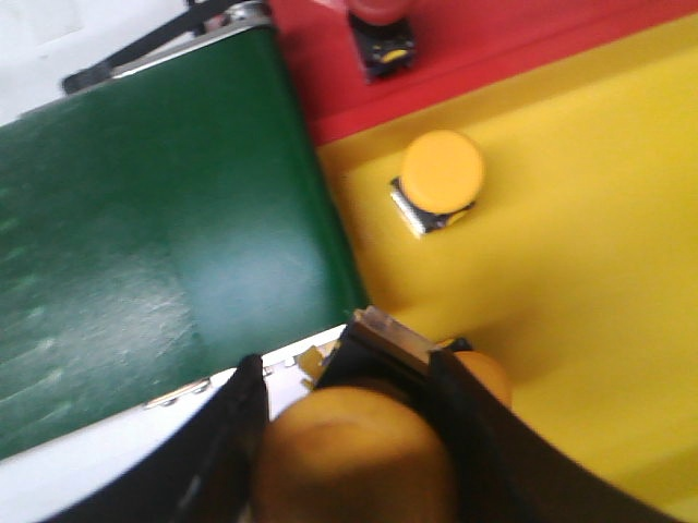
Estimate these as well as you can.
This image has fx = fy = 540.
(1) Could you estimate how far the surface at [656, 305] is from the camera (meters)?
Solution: about 0.307 m
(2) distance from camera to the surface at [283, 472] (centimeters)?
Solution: about 8.9 cm
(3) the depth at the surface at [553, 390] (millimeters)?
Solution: about 305 mm
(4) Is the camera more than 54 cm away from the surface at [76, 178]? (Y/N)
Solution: N
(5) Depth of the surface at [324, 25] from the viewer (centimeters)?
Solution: about 32.9 cm
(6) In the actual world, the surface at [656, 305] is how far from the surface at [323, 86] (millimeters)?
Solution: about 230 mm
